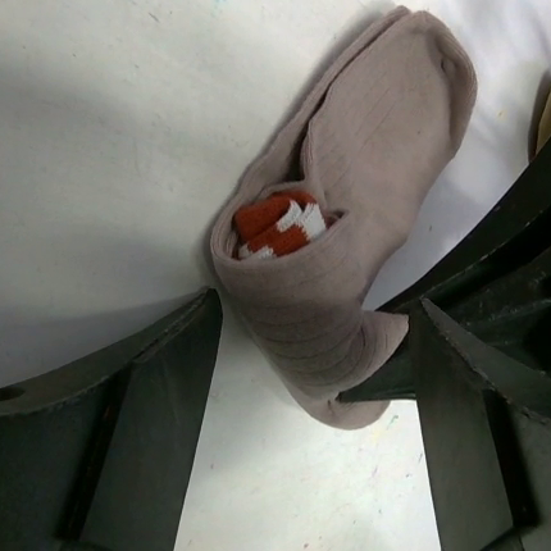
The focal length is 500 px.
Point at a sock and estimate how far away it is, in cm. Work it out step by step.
Location: (374, 133)
Opposite edges: (282, 377), (387, 14)
Span in the image = sqrt((387 - 282)^2 + (377 - 14)^2) = 378 px
Physical span: about 13.1 cm
Depth = focal length * physical span / span in the image = 500 * 13.1 / 378 = 17.3 cm
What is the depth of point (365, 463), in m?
0.266
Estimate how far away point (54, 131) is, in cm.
10.6
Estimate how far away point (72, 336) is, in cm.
12.1
